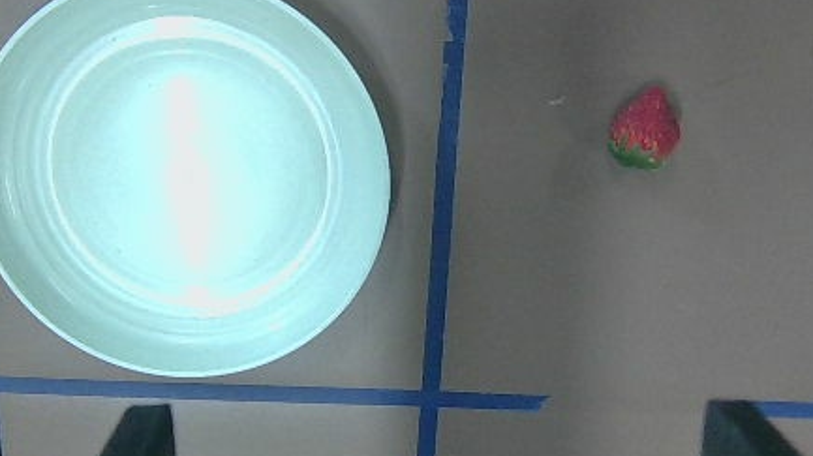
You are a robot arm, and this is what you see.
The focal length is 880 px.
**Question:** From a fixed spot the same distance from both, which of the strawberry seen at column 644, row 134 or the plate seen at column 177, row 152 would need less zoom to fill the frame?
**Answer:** the plate

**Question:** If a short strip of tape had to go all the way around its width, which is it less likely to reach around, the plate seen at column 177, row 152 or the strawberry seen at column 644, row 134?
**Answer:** the plate

